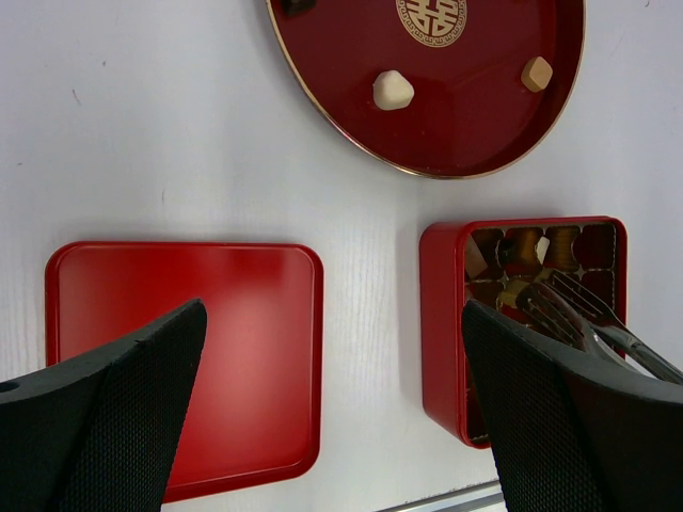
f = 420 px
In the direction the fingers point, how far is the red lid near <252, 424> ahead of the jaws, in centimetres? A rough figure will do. 3 cm along the approach axis.
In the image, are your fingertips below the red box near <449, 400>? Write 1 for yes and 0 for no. 0.
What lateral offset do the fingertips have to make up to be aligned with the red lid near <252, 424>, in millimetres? Approximately 66 mm to the left.
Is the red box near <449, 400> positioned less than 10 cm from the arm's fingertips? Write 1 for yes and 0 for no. 0
